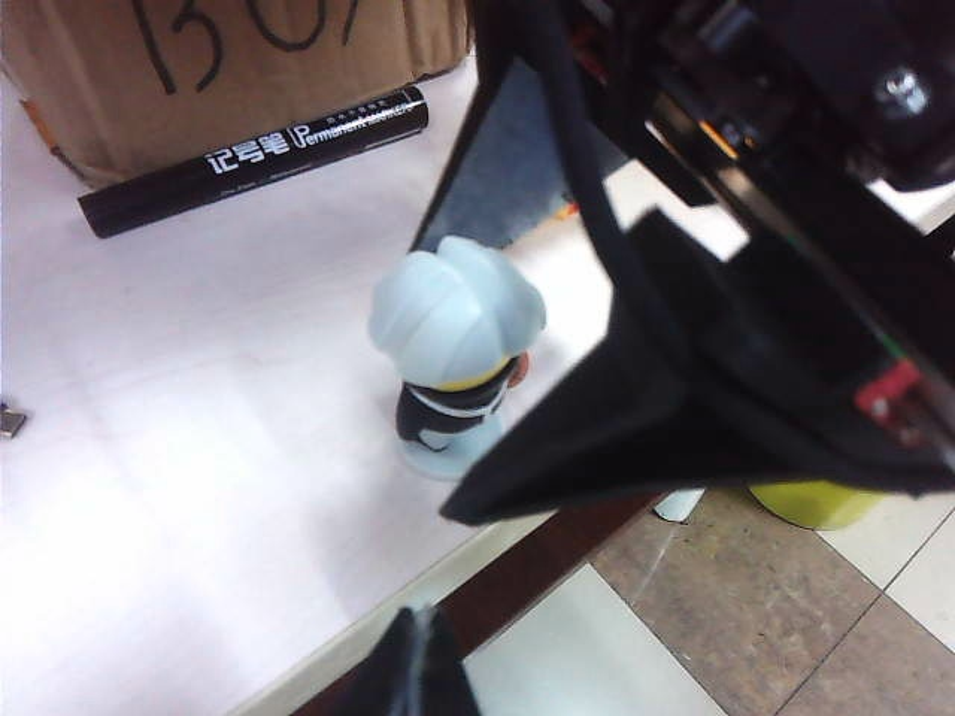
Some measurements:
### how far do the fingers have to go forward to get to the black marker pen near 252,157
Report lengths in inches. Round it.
8

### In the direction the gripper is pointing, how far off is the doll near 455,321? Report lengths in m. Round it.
0.07

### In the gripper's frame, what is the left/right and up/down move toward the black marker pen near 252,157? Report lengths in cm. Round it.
left 8; up 2

